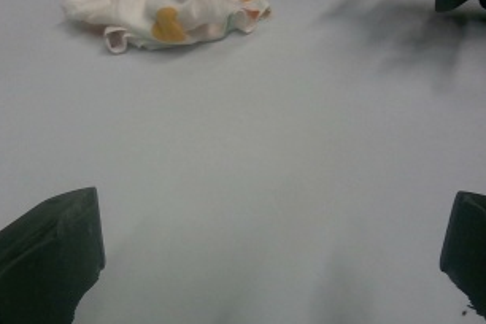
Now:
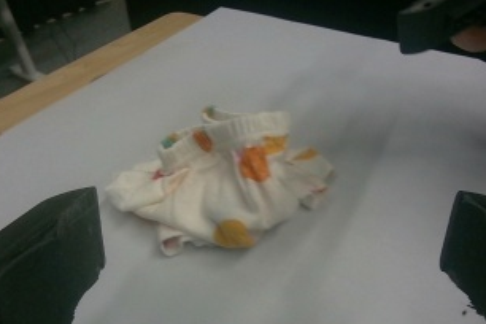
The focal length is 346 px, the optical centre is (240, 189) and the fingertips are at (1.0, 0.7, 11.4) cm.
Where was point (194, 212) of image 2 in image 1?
[137, 13]
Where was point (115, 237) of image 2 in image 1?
[69, 45]
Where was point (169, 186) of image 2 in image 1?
out of view
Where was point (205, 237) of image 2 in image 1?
[145, 33]
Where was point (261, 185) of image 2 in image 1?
out of view
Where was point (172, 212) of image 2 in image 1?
[116, 11]
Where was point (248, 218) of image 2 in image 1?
[179, 5]
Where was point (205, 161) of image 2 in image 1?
out of view
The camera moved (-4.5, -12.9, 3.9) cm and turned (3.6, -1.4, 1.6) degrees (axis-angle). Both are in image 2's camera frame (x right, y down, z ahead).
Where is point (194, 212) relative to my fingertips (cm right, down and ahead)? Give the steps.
Match in image 1: (137, 13)
Lens distortion: small
Without the rotation = (137, 13) rotated by (-3.6, 1.4, -1.6) degrees = (145, 43)
Disparity in y = 43 − 212 = -169 px
Pixels from centre = 43 − 189 = -146 px
Depth = (focal length × move down − pixels from centre × move ahead) ÷ disparity = (346 × (-12.9) − (-146) × 3.9) ÷ (-169) = (-4463.4 − (-569.4)) ÷ (-169) = -3894 ÷ (-169) = 23.0 cm
Right of the camera = (x − centre x) × depth ÷ focal length = (194 − 240) × 23.0 ÷ 346 = -3.1 cm
Down from the camera = (y − centre y) × depth ÷ focal length = (212 − 189) × 23.0 ÷ 346 = 1.5 cm
Offset = (right, down, depth) − fingertips = (-3.1, 1.5, 23.0) − (1.0, 0.7, 11.4) = (-4.1, 0.8, 11.6) cm
Between the fingers? no
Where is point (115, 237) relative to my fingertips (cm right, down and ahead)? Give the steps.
Match in image 1: (69, 45)
Lens distortion: small
Without the rotation = (69, 45) rotated by (-3.6, 1.4, -1.6) degrees = (80, 76)
Disparity in y = 76 − 237 = -161 px
Pixels from centre = 76 − 189 = -113 px
Depth = (focal length × move down − pixels from centre × move ahead) ÷ disparity = (346 × (-12.9) − (-113) × 3.9) ÷ (-161) = (-4463.4 − (-440.7)) ÷ (-161) = -4022.7 ÷ (-161) = 25.0 cm
Right of the camera = (x − centre x) × depth ÷ focal length = (115 − 240) × 25.0 ÷ 346 = -9.0 cm
Down from the camera = (y − centre y) × depth ÷ focal length = (237 − 189) × 25.0 ÷ 346 = 3.5 cm
Offset = (right, down, depth) − fingertips = (-9.0, 3.5, 25.0) − (1.0, 0.7, 11.4) = (-10.0, 2.8, 13.6) cm
Between the fingers? no
